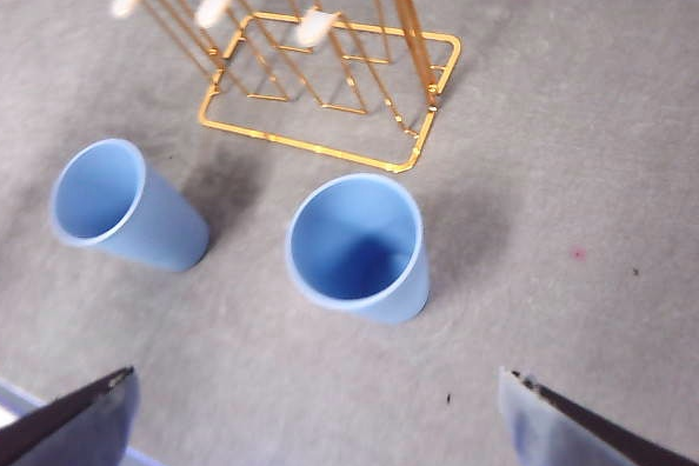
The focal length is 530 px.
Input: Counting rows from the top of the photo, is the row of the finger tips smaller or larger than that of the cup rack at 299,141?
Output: Larger
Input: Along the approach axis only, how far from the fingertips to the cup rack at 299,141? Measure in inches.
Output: Approx. 14.5 inches
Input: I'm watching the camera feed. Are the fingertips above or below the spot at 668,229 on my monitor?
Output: Below
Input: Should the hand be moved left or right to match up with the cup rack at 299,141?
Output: Left
